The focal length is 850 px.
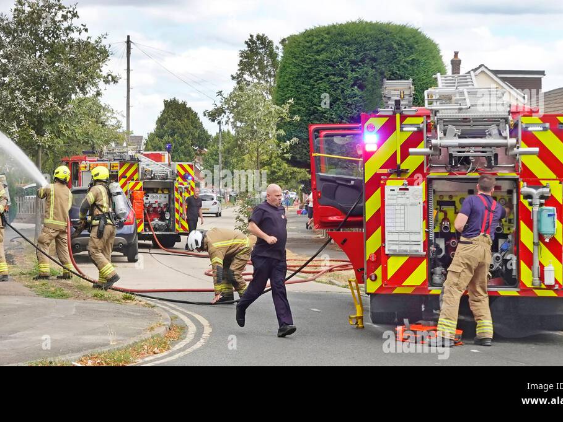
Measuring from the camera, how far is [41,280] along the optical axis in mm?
13590

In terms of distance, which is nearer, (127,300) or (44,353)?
(44,353)

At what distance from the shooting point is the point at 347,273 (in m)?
17.0

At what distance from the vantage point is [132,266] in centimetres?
1711

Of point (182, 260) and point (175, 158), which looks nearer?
point (182, 260)

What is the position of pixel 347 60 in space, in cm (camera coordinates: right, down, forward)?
(167, -383, 2174)

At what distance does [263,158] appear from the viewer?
24541mm

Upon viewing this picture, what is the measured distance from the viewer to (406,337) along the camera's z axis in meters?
9.15

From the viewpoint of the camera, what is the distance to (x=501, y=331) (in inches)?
379

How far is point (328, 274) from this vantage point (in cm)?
1639

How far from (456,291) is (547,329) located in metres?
1.28

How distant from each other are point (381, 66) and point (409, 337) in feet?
44.4

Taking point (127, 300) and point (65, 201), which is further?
point (65, 201)

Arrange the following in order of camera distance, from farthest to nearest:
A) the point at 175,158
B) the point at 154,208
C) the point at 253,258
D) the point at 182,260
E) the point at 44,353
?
the point at 175,158 → the point at 154,208 → the point at 182,260 → the point at 253,258 → the point at 44,353

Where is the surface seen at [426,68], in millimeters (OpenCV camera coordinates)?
(3663, -3616, 21806)

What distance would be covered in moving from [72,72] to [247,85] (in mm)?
7550

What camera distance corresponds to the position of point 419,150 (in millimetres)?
9169

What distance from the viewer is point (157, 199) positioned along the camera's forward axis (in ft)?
74.6

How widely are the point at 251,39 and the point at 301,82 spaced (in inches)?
1186

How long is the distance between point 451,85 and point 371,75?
448 inches

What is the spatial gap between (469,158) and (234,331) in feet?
10.8

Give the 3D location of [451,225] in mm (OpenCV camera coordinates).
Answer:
(1939, 170, 9837)

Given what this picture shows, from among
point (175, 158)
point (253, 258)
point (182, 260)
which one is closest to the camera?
point (253, 258)
